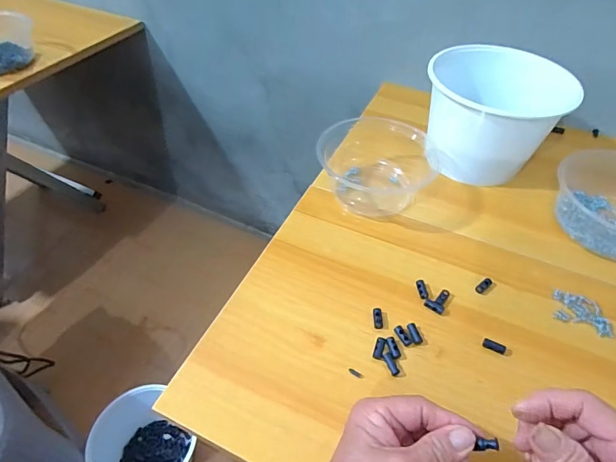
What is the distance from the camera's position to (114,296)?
0.96 meters

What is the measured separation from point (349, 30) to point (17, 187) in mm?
1009

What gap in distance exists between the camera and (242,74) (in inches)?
29.24

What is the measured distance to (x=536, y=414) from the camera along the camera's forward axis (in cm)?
24.7

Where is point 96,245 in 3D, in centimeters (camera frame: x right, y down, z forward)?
(-56.1, 3.8, 108.7)

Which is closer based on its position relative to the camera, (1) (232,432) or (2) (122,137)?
(1) (232,432)

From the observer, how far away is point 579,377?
1.082ft

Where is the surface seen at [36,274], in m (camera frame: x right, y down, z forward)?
(-0.643, 0.104, 0.968)

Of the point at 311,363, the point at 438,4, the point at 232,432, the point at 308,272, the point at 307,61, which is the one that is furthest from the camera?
the point at 307,61

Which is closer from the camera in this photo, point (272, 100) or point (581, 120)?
point (581, 120)

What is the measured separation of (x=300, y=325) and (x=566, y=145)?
451 millimetres

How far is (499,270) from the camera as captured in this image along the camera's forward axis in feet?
1.33

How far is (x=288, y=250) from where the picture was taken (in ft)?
1.38

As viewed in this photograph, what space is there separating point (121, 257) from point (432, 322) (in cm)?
88.5

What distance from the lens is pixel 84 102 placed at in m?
0.99

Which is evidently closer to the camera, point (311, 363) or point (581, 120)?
point (311, 363)

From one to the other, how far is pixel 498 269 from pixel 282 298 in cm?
21.5

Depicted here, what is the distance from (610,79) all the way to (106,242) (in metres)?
1.12

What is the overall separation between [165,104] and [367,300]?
73.4 centimetres

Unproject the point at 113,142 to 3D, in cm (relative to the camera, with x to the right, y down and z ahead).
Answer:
(-52.1, -23.6, 109.6)

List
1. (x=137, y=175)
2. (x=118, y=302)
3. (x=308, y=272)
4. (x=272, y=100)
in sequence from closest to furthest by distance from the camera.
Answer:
(x=308, y=272), (x=272, y=100), (x=118, y=302), (x=137, y=175)

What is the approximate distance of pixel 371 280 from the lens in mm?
399

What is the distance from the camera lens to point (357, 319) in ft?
1.21
